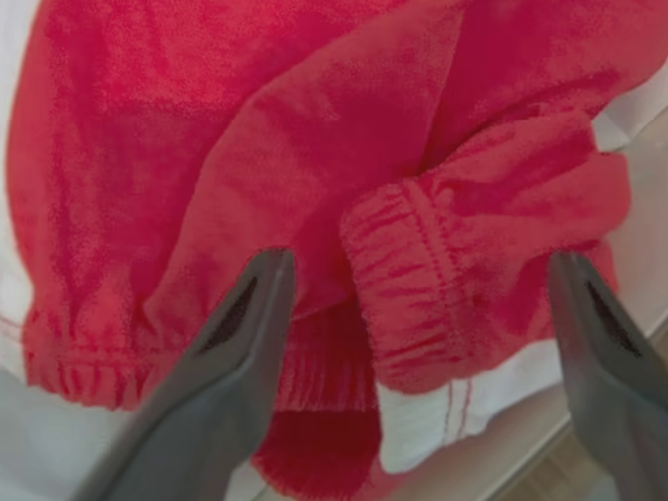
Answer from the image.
### depth from camera for the point at (9, 290)
Round it. Say it as you would aloud.
Thirteen centimetres.

### Work out which of the point at (442, 135) and the point at (603, 365) is closer to the camera.
The point at (603, 365).

### How far is the point at (442, 135) to the point at (210, 382)? Round it. Say it as you would aloud.
Eight centimetres.

### Which sits further from the lens, the point at (552, 33) or the point at (42, 465)?
The point at (42, 465).

### Compare the point at (532, 424) with the point at (210, 382): which one is closer to the camera?
The point at (210, 382).

